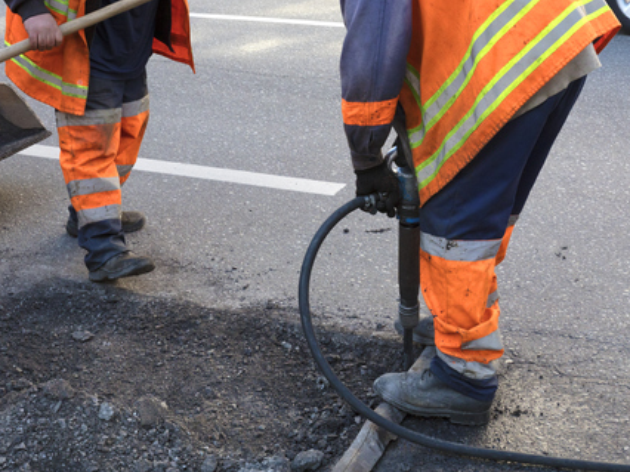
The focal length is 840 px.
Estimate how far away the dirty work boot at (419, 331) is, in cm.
283.0
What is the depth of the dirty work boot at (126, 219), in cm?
385.5
